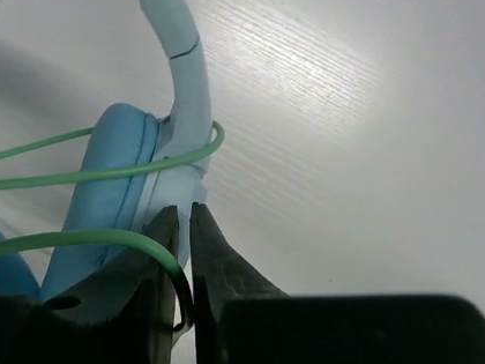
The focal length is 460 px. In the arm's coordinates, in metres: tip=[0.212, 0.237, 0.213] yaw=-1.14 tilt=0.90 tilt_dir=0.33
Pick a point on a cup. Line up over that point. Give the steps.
Cup: at (112, 188)
Spot straight below the gripper: (163, 187)
Error right in the image: about -0.024 m
Error up in the image: about 0.009 m
Image right, in the arm's axes = (cos(yaw), sin(yaw)) = (cos(-1.14), sin(-1.14)) = (0.418, -0.909)
Image up, in the arm's axes = (-sin(yaw), cos(yaw)) = (0.909, 0.418)
Move = error right * image right + error up * image up = -0.024 * (0.418, -0.909) + 0.009 * (0.909, 0.418) = (-0.002, 0.026) m
New position = tip + move = (0.212, 0.237) + (-0.002, 0.026) = (0.210, 0.263) m
Length of the move = sqrt((-0.002)^2 + 0.026^2) = 0.026 m
Lined up to begin with (within 0.02 m)? 0.026 >= 0.02, so no
